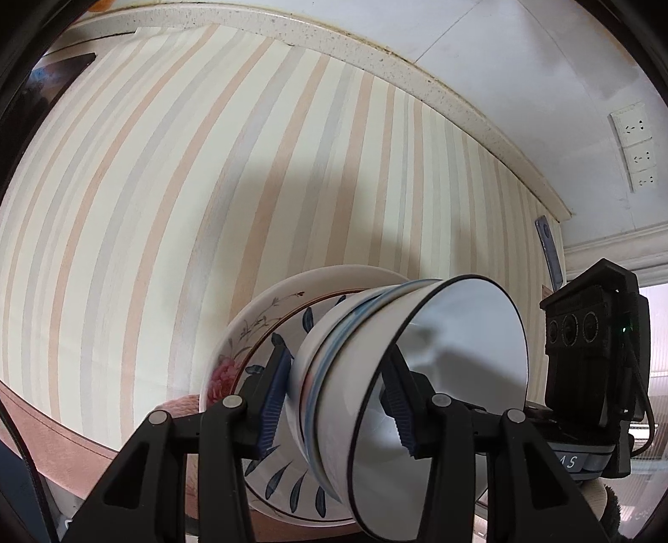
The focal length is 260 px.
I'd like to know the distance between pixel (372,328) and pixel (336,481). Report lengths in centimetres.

5.4

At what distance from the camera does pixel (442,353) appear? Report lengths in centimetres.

13.4

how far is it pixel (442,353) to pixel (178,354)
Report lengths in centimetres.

17.5

